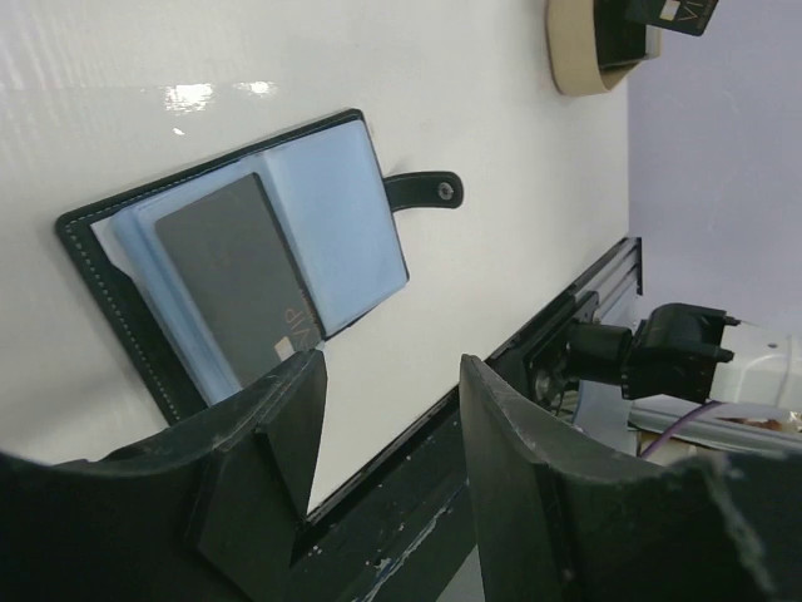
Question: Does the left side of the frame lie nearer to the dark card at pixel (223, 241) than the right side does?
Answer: yes

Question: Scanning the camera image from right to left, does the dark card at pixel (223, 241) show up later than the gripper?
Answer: yes

